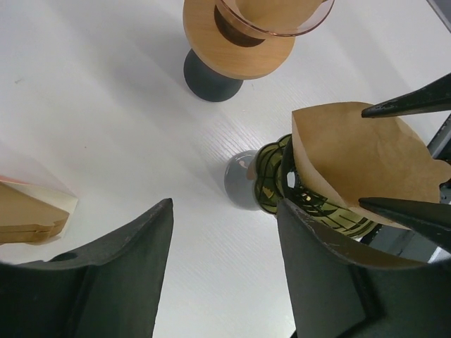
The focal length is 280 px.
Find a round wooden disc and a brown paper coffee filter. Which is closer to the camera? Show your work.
Round wooden disc: at (234, 61), depth ≈ 27.5 cm
Brown paper coffee filter: at (351, 158), depth ≈ 19.9 cm
Comparison: 19.9 < 27.5
Closer to the camera: brown paper coffee filter
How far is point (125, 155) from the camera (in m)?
0.37
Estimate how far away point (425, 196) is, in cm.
19.8
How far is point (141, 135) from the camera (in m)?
0.38
